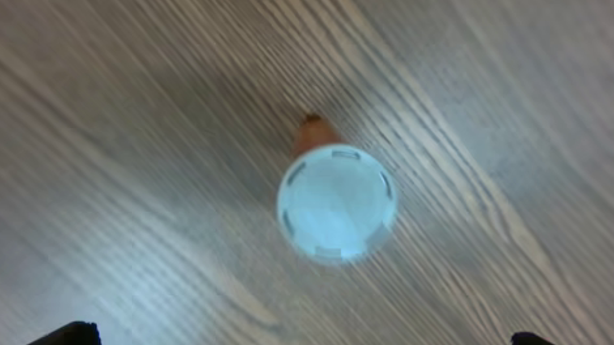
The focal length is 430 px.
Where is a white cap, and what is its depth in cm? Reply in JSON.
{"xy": [339, 194], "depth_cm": 12.0}
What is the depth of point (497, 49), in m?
0.24
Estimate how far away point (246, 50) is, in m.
0.24
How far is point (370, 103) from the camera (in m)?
0.24
